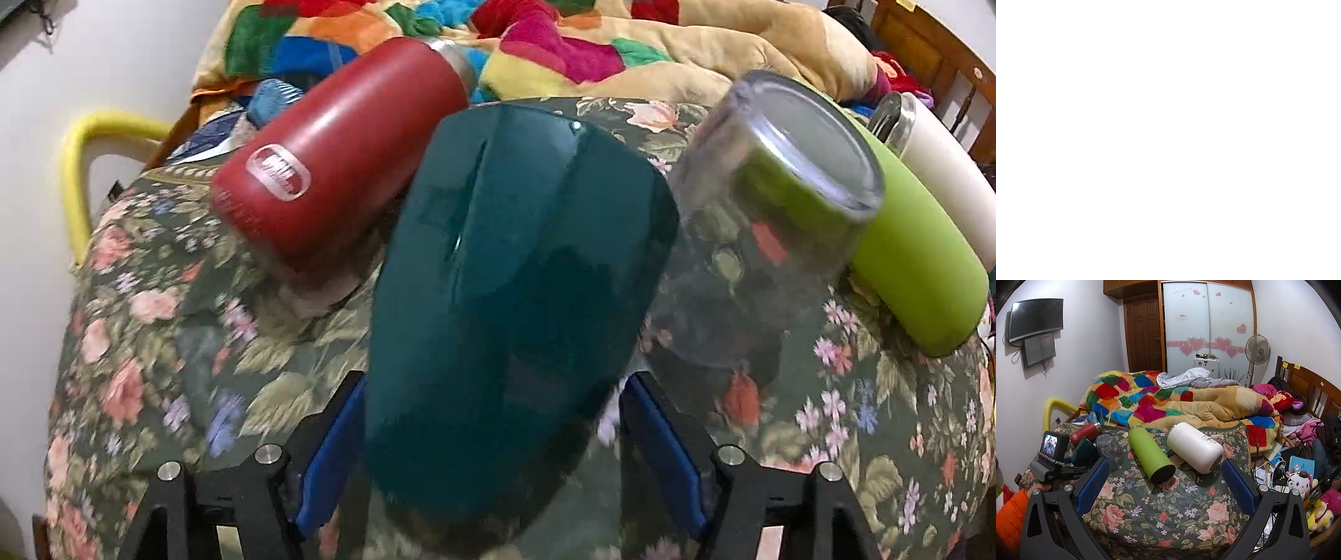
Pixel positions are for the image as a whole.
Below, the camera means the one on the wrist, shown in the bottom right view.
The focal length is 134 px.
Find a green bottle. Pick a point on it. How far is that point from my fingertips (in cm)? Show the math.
Where the fingertips would meet: pixel (1165, 459), depth ≈ 12.9 cm
Green bottle: pixel (1151, 452), depth ≈ 30.4 cm
Ahead = object depth − fingertip depth = 30.4 − 12.9 = 17.5 cm
Right of the fingertips ≈ -3.1 cm
Down from the fingertips ≈ 3.3 cm
Straight-line distance = √(ahead² + right² + down²) = √(17.5² + (-3.1)² + 3.3²) = 18.1 cm
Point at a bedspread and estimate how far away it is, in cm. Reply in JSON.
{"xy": [1159, 512], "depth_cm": 23.8}
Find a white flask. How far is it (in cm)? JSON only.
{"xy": [1196, 448], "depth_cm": 28.4}
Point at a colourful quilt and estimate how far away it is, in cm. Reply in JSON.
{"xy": [1168, 400], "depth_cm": 82.5}
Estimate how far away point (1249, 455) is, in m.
0.387
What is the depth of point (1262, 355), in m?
1.193
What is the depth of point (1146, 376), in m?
1.094
